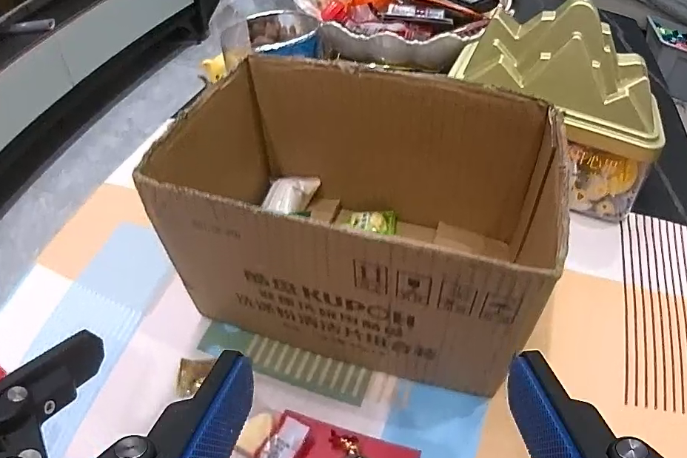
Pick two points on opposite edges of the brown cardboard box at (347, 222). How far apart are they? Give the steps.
True span ≈ 20.2 cm
Opposite edges: (317, 352), (384, 70)
Span in the image = √((384 − 317)² + (352 − 70)²) = 290 px
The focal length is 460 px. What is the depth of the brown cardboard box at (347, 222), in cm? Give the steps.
Depth = focal length × true span ÷ span in the image = 460 × 20.2 ÷ 290 = 32.0 cm
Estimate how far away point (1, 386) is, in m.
0.096
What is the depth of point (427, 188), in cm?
36.5
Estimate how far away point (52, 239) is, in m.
0.398
